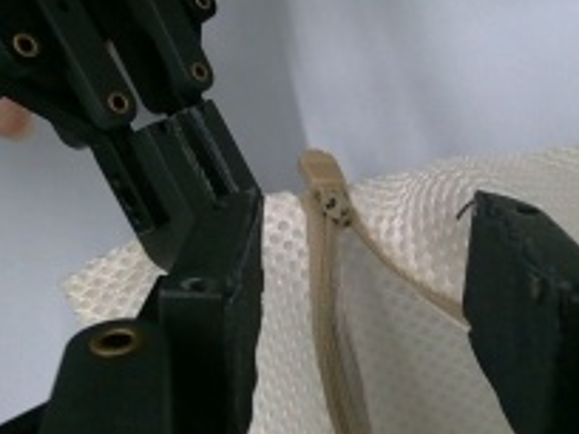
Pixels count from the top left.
Measured from the camera, the closer of the point at column 483, row 265 and the point at column 41, row 390 is the point at column 483, row 265.
Along the camera's viewing axis, the point at column 134, row 364 is 6 cm out.
The image puts the point at column 532, row 415 at a depth of 8 cm.
Between the point at column 458, row 236 and the point at column 194, row 262, the object deeper in the scene is the point at column 458, row 236.
Along the camera's viewing axis, the point at column 219, row 251 is 8 cm out.
